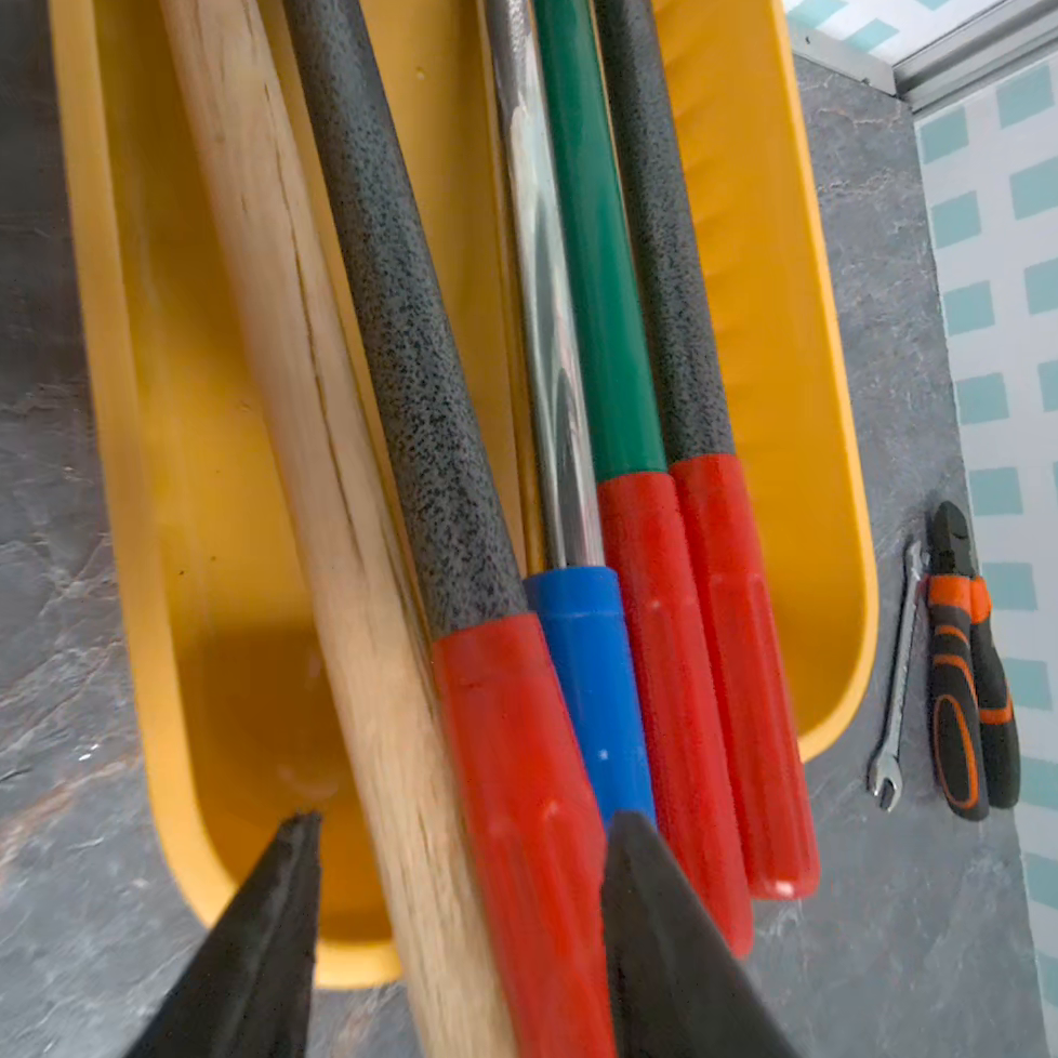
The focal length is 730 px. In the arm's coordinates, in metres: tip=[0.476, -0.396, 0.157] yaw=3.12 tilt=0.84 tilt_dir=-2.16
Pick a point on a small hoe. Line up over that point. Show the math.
Small hoe: at (398, 334)
Spot straight below the gripper: (211, 738)
Error right in the picture ≈ 0.019 m
Error up in the picture ≈ 0.093 m
Picture right, in the arm's axes = (cos(yaw), sin(yaw)) = (cos(3.12), sin(3.12)) = (-1.000, 0.022)
Picture up, in the arm's axes = (-sin(yaw), cos(yaw)) = (-0.022, -1.000)
Move = error right * picture right + error up * picture up = 0.019 * (-1.000, 0.022) + 0.093 * (-0.022, -1.000) = (-0.021, -0.093) m
Goal = tip + move = (0.476, -0.396) + (-0.021, -0.093) = (0.455, -0.489) m
Distance to move = sqrt((-0.021)^2 + (-0.093)^2) = 0.095 m
Lined up before the move (within 0.02 m)? 0.095 >= 0.02, so no
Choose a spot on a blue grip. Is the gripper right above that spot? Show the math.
Blue grip: at (593, 686)
Spot straight below the gripper: (211, 738)
Error right in the picture ≈ 0.069 m
Error up in the picture ≈ 0.016 m
Picture right, in the arm's axes = (cos(yaw), sin(yaw)) = (cos(3.12), sin(3.12)) = (-1.000, 0.022)
Picture up, in the arm's axes = (-sin(yaw), cos(yaw)) = (-0.022, -1.000)
Move = error right * picture right + error up * picture up = 0.069 * (-1.000, 0.022) + 0.016 * (-0.022, -1.000) = (-0.069, -0.014) m
Goal = tip + move = (0.476, -0.396) + (-0.069, -0.014) = (0.407, -0.410) m
Distance to move = sqrt((-0.069)^2 + (-0.014)^2) = 0.070 m
Lined up (within 0.02 m)? 0.070 >= 0.02, so no
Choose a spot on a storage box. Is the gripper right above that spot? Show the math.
Storage box: at (198, 502)
Spot straight below the gripper: (211, 738)
Error right in the picture ≈ -0.010 m
Error up in the picture ≈ 0.063 m
Picture right, in the arm's axes = (cos(yaw), sin(yaw)) = (cos(3.12), sin(3.12)) = (-1.000, 0.022)
Picture up, in the arm's axes = (-sin(yaw), cos(yaw)) = (-0.022, -1.000)
Move = error right * picture right + error up * picture up = -0.010 * (-1.000, 0.022) + 0.063 * (-0.022, -1.000) = (0.009, -0.063) m
Goal = tip + move = (0.476, -0.396) + (0.009, -0.063) = (0.485, -0.459) m
Distance to move = sqrt(0.009^2 + (-0.063)^2) = 0.064 m
Lined up (within 0.02 m)? 0.064 >= 0.02, so no
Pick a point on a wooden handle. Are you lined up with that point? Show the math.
Wooden handle: at (274, 280)
Spot straight below the gripper: (211, 738)
Error right in the picture ≈ -0.007 m, after correcting for the viewing angle (in raw pixels, the point is right of the landing spot)
Error up in the picture ≈ 0.106 m
Picture right, in the arm's axes = (cos(yaw), sin(yaw)) = (cos(3.12), sin(3.12)) = (-1.000, 0.022)
Picture up, in the arm's axes = (-sin(yaw), cos(yaw)) = (-0.022, -1.000)
Move = error right * picture right + error up * picture up = -0.007 * (-1.000, 0.022) + 0.106 * (-0.022, -1.000) = (0.005, -0.106) m
Goal = tip + move = (0.476, -0.396) + (0.005, -0.106) = (0.481, -0.502) m
Distance to move = sqrt(0.005^2 + (-0.106)^2) = 0.106 m
Lined up (within 0.02 m)? 0.106 >= 0.02, so no
